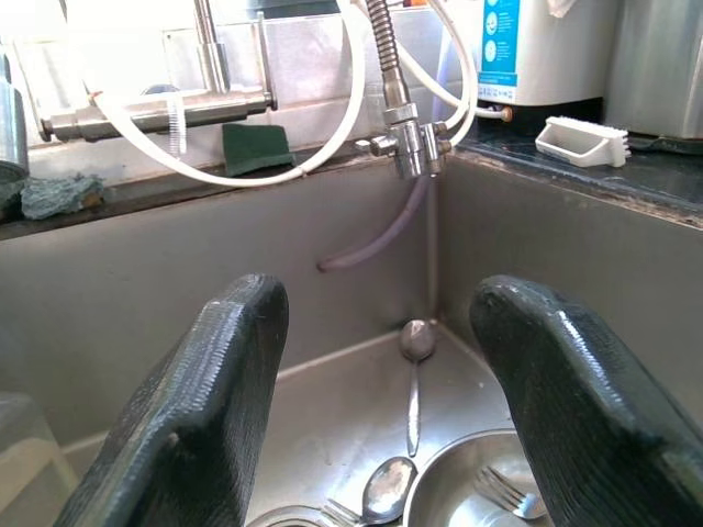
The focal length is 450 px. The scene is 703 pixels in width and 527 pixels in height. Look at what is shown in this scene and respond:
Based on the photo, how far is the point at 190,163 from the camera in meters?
0.42

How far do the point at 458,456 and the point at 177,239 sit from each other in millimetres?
297

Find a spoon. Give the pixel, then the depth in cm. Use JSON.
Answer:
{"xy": [385, 489], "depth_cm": 35.0}

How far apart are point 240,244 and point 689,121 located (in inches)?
14.67

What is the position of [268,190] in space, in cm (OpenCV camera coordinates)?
(-7.5, -5.9, 40.1)

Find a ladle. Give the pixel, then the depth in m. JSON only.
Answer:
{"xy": [415, 361], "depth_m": 0.488}

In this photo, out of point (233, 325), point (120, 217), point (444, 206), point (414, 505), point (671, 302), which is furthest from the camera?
point (444, 206)

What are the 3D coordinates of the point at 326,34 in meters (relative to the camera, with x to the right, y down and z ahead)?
(-0.024, -0.218, 0.437)

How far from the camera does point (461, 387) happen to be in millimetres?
450

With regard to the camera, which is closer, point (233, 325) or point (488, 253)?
point (233, 325)

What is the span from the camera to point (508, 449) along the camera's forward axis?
35.0 centimetres

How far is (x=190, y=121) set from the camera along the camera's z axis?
1.221ft

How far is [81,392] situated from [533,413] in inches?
16.97

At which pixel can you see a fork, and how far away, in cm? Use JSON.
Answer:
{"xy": [500, 490], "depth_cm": 33.8}

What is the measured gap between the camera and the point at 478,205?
407 millimetres

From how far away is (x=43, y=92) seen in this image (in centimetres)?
34.8

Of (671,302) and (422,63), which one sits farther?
(422,63)

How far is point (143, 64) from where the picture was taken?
15.08 inches

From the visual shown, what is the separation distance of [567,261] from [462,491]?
194mm

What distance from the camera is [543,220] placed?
0.34m
